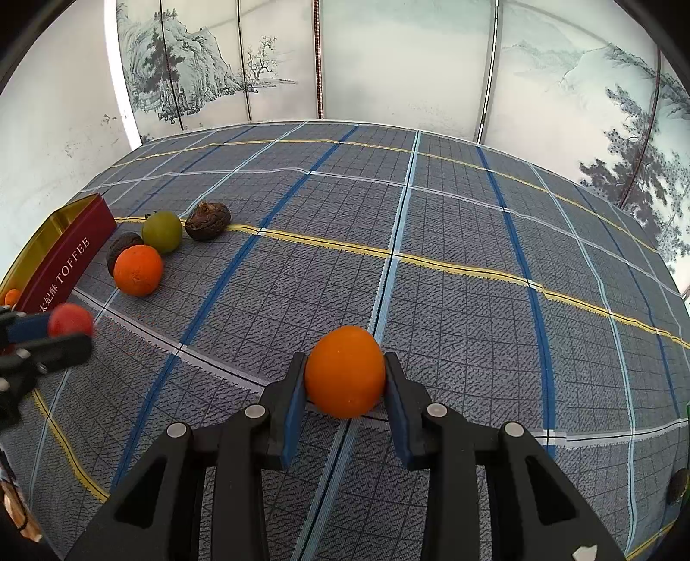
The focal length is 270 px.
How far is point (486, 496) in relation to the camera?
0.080m

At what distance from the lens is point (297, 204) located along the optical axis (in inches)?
8.71

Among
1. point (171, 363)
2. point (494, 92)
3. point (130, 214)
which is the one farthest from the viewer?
point (494, 92)

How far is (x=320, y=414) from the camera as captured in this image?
113mm

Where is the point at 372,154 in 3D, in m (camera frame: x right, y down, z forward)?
(0.038, -0.174, 0.299)

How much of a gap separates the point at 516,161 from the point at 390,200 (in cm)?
30.6

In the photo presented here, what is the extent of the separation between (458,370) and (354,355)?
0.205 ft

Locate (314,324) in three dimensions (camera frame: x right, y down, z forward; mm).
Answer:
(-16, 17, 144)

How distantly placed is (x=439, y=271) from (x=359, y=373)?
4.04 inches

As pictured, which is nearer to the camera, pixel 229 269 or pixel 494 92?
pixel 229 269

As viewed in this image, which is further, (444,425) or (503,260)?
(503,260)

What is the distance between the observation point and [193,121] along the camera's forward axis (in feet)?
3.351

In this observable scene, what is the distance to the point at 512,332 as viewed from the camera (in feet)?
0.446

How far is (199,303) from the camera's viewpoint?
0.503ft

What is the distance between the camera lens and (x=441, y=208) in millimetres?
219

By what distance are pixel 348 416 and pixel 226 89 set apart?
1.352m

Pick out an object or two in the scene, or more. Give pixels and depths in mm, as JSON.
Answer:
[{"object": "orange fruit", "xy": [345, 371], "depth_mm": 97}]

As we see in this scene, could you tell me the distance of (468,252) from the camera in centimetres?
18.1
